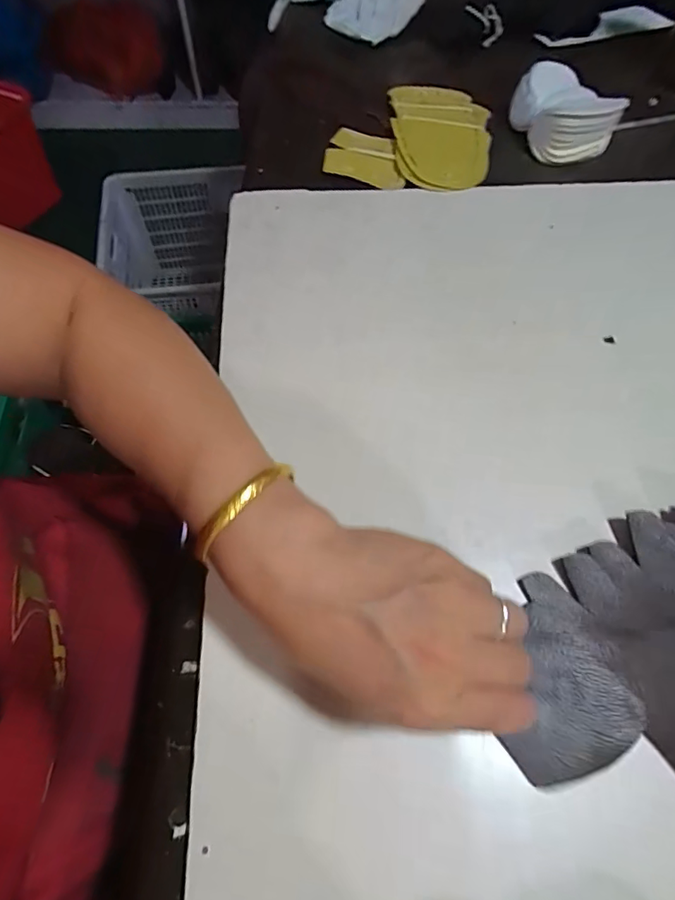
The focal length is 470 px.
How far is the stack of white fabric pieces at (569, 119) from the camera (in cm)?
49.2
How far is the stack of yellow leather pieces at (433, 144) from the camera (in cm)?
49.0
